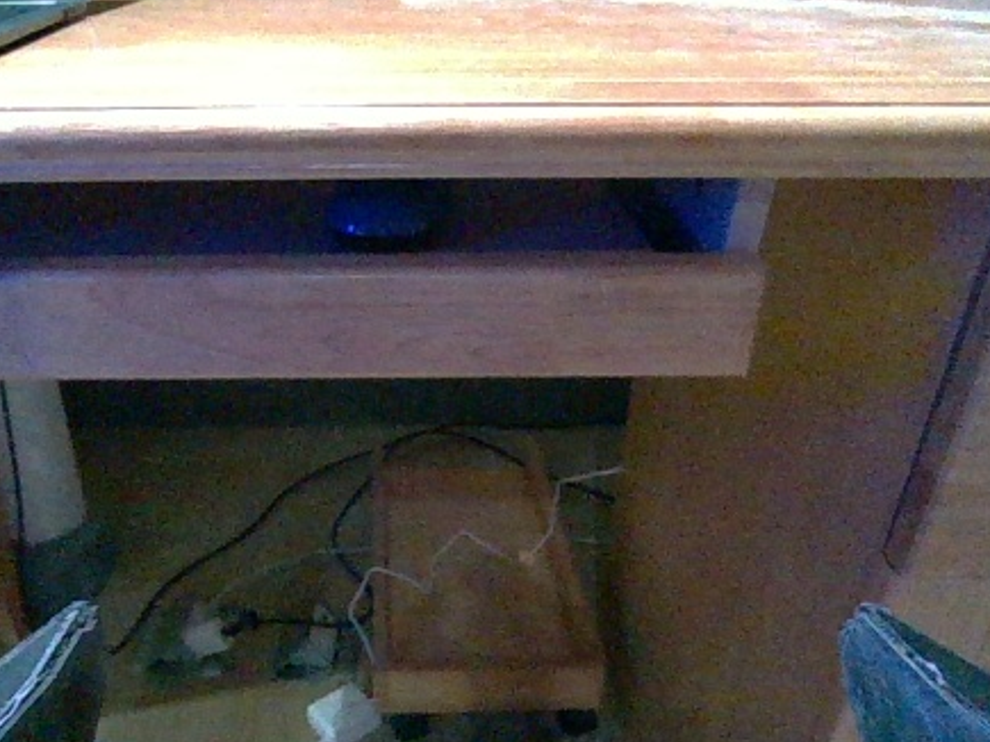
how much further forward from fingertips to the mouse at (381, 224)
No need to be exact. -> 11 inches
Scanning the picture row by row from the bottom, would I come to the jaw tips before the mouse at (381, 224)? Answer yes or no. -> yes
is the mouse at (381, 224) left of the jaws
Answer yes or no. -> yes
